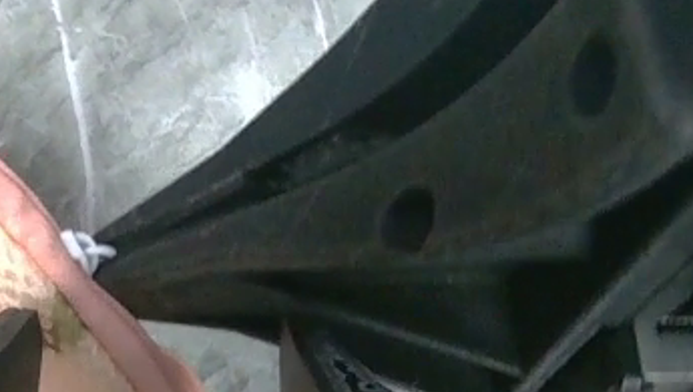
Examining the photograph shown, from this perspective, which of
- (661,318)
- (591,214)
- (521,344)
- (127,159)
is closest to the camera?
(591,214)

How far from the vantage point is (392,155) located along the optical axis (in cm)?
11.3

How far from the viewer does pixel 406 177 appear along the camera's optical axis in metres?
0.11

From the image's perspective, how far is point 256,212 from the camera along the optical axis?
0.13 metres

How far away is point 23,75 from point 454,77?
0.15m

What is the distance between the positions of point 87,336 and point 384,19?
0.242 ft

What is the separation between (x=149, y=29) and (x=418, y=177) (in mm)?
152

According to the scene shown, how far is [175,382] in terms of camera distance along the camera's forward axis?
15.3 cm

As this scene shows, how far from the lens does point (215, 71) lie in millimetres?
250

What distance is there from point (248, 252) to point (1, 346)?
1.52 inches

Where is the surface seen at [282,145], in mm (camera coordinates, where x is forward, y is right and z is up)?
(131, -10, 8)

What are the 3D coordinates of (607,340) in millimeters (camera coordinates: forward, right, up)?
(122, 34, -19)

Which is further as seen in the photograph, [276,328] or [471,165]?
[276,328]

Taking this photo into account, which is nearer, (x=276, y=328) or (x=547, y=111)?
(x=547, y=111)

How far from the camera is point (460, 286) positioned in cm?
14.2

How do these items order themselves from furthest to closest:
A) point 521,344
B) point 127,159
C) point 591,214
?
point 127,159 > point 521,344 > point 591,214

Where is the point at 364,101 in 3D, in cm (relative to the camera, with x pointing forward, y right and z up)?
(12.1, 0.2, 1.3)

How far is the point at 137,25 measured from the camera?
9.33 inches

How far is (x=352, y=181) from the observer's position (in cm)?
11.8

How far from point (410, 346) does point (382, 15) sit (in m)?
0.06

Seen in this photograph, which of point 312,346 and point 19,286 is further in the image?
point 19,286

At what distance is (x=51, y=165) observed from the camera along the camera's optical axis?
232 millimetres

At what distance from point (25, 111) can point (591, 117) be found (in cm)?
18.0
